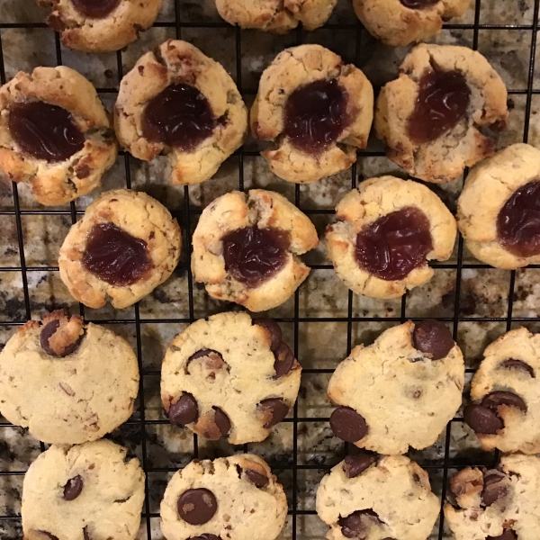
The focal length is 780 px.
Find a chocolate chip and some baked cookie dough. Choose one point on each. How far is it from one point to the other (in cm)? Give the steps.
Chocolate chip: pixel (432, 338), depth ≈ 27.6 cm
Baked cookie dough: pixel (181, 112), depth ≈ 26.4 cm
Offset across the image ≈ 11.7 cm
Depth offset = 27.6 − 26.4 = 1.2 cm
Total distance = √(offset across the image² + depth offset²) = √(11.7² + 1.2²) = 11.8 cm
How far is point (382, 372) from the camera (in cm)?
28.1
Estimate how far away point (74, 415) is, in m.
0.281
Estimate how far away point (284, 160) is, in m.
0.263
